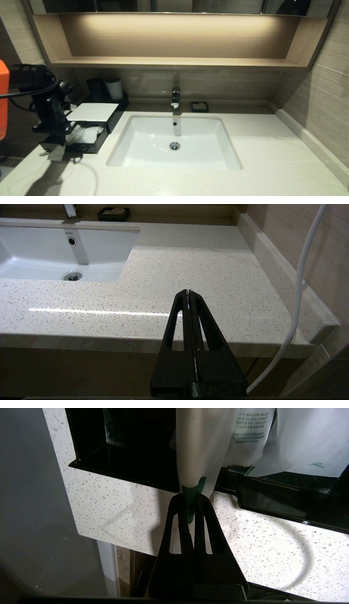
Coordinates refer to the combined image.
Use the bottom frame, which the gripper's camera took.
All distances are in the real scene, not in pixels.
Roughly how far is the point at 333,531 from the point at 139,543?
0.785 feet

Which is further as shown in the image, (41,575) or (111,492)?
(41,575)

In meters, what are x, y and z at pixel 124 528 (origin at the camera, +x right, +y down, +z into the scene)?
(-0.072, 0.029, 0.253)

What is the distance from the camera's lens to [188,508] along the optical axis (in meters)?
0.12

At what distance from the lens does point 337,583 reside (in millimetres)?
236

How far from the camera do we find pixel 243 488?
0.14m

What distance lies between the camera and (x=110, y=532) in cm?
26.6

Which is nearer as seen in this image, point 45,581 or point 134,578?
point 134,578

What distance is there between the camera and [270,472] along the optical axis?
0.12 m

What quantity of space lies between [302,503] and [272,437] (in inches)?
2.27

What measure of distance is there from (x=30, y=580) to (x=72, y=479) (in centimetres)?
139.2

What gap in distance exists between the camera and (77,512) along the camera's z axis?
0.25m

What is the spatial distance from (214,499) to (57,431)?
179mm

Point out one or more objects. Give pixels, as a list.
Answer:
- long slim clear sleeve (201, 448)

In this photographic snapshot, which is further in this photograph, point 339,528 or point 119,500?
point 119,500

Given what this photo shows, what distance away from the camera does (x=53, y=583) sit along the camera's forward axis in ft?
3.82

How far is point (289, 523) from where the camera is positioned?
194 millimetres

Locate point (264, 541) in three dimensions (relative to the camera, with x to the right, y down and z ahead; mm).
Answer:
(110, 41, 217)
